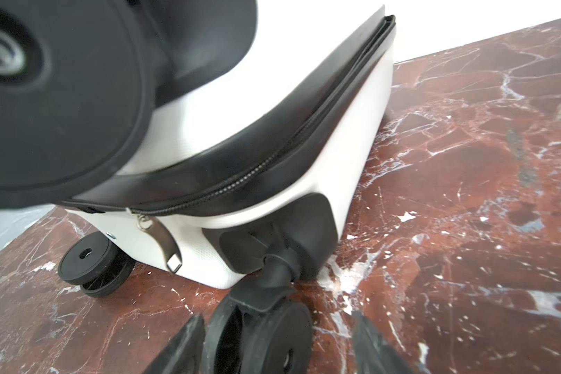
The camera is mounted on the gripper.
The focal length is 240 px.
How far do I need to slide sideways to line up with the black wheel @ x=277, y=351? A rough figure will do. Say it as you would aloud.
three millimetres right
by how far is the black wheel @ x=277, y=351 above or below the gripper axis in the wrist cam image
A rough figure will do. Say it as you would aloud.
thirty-six millimetres down
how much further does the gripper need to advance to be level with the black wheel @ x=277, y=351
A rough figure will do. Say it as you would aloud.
twelve millimetres
